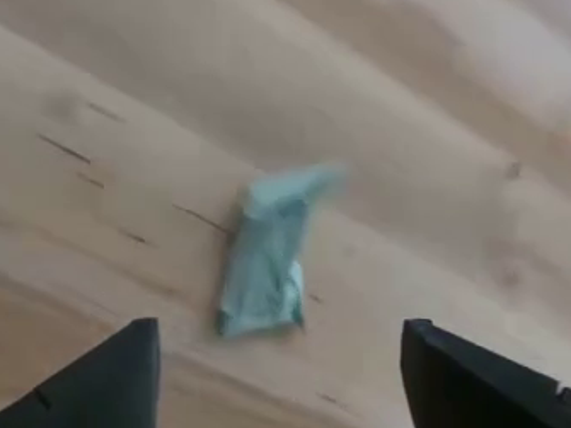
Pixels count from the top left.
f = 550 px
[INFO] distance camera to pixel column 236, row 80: 15.3 cm
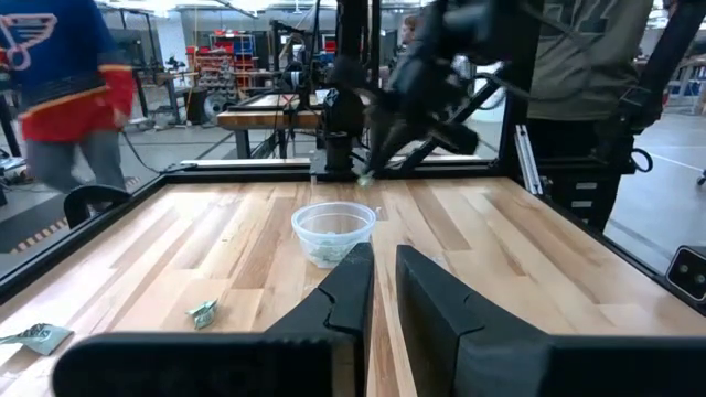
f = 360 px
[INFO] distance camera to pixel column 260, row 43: 387.9 cm
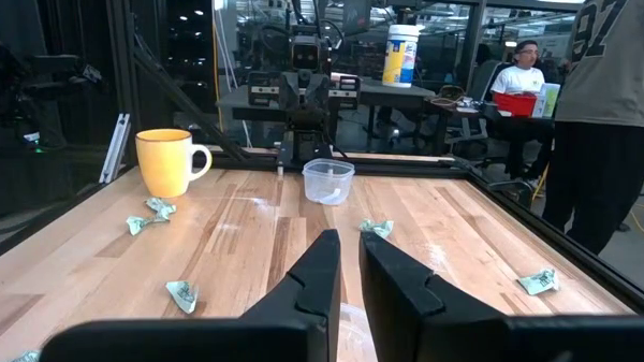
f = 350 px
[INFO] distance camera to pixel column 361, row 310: 36.1 cm
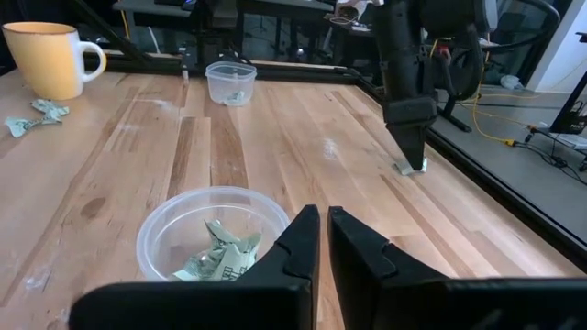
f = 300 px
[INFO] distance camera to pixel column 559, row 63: 357.7 cm
